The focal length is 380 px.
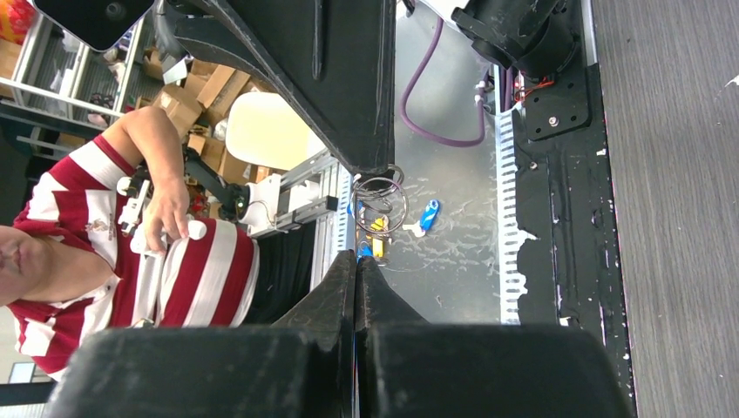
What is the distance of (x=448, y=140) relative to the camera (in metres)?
0.553

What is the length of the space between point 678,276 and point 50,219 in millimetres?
1041

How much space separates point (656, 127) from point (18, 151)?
13.967ft

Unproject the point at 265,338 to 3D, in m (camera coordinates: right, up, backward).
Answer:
(-0.009, -0.011, -0.033)

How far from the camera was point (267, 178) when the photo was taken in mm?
995

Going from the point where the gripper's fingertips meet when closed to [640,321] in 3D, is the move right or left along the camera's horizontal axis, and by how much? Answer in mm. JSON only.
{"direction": "right", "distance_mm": 244}

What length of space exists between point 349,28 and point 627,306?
354 millimetres

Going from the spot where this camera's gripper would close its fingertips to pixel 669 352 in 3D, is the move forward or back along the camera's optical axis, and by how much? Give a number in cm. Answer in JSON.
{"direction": "forward", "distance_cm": 15.7}

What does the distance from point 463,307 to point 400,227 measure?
175 millimetres

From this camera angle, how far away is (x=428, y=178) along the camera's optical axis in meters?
0.577

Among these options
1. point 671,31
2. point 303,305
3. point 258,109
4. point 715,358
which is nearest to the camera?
point 303,305

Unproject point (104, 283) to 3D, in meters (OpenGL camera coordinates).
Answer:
(-0.569, -0.152, -0.813)

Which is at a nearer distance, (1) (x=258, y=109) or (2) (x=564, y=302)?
(2) (x=564, y=302)

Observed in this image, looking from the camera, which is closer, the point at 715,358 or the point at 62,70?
the point at 715,358

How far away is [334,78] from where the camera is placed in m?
0.119

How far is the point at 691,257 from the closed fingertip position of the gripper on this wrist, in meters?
0.314

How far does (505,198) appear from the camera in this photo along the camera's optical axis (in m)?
0.459

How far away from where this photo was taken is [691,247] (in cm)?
30.7

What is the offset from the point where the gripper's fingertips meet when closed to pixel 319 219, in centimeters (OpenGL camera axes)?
(-9.7, 0.5, -67.8)

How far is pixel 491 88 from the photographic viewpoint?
512 mm

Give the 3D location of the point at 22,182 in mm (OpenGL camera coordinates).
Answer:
(-2862, 262, -3112)

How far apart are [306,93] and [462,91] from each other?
1.599 feet

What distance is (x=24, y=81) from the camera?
293.8 cm

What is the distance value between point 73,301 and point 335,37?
3.120 feet

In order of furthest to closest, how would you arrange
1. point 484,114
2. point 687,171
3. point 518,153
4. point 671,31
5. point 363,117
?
point 484,114 → point 518,153 → point 671,31 → point 687,171 → point 363,117

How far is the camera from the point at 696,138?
318 mm

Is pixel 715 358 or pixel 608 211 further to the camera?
pixel 608 211
